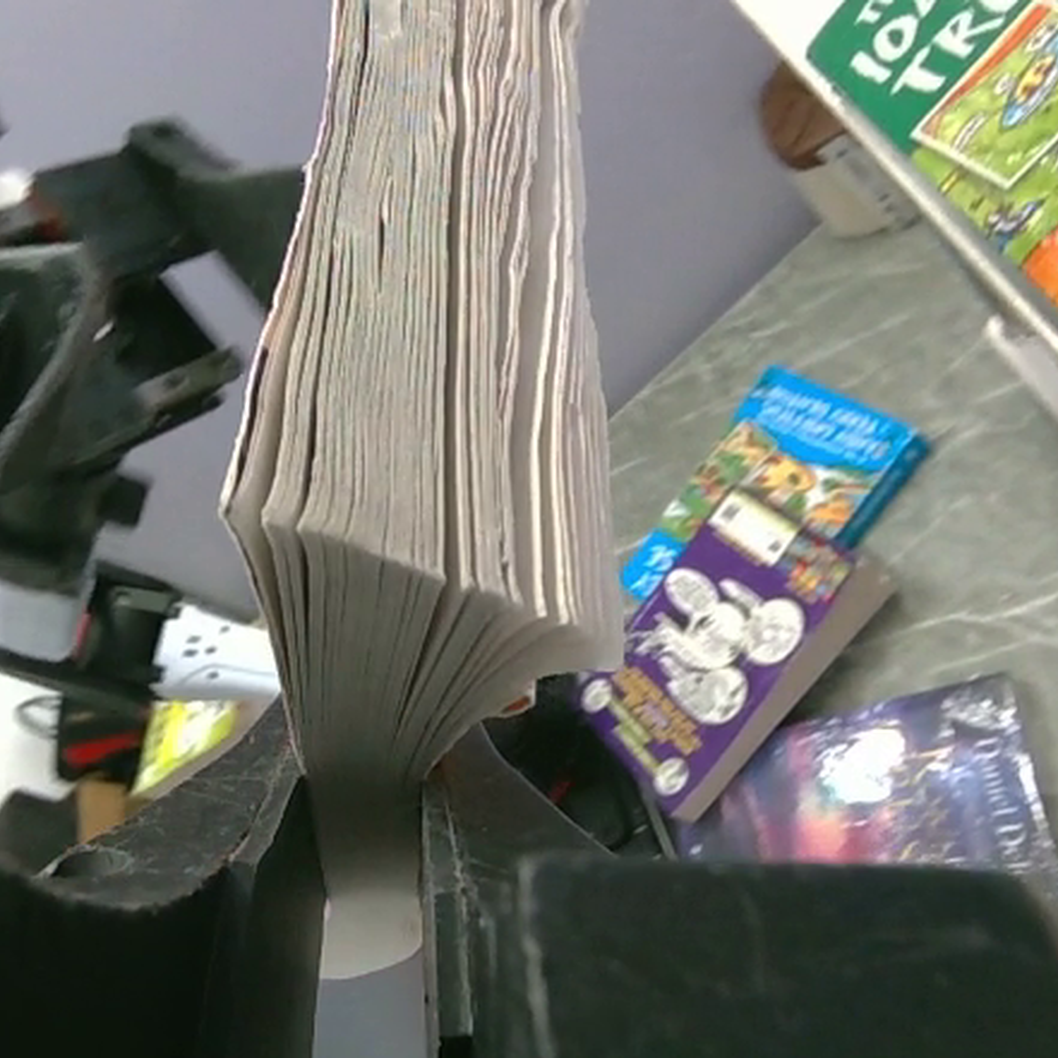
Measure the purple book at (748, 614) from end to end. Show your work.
Real span: about 19.5 cm
Endpoints: (625, 761), (816, 536)
Span in the image = sqrt((816 - 625)^2 + (761 - 536)^2) = 295 px
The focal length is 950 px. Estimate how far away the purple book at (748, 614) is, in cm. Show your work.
Depth = focal length * real span / span in the image = 950 * 19.5 / 295 = 62.8 cm
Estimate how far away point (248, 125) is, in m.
0.647
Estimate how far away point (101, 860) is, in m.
0.070
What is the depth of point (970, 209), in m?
0.222
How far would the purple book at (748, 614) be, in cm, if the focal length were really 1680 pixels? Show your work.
Depth = focal length * real span / span in the image = 1680 * 19.5 / 295 = 111.1 cm
